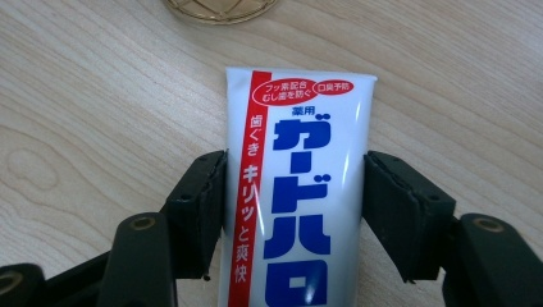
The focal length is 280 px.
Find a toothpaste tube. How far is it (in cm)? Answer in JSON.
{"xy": [297, 192], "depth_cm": 9.0}
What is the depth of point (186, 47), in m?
0.126
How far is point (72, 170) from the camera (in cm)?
11.5
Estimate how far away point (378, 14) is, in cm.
12.9
